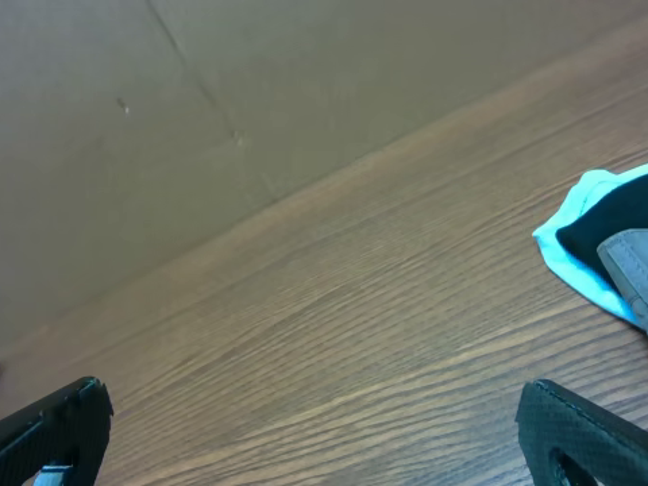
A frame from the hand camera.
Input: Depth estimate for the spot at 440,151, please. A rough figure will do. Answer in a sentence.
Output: Looking through the camera, the spot at 440,151 is about 0.52 m away.
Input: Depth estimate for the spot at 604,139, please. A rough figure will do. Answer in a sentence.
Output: Looking through the camera, the spot at 604,139 is about 0.39 m away.
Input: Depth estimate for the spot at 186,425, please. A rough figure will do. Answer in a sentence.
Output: Looking through the camera, the spot at 186,425 is about 0.37 m away.
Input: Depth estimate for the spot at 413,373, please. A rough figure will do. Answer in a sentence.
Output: Looking through the camera, the spot at 413,373 is about 0.30 m away.
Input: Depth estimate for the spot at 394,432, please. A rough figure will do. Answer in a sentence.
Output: Looking through the camera, the spot at 394,432 is about 0.27 m away.
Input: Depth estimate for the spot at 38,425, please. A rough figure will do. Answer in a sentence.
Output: Looking through the camera, the spot at 38,425 is about 0.07 m away.
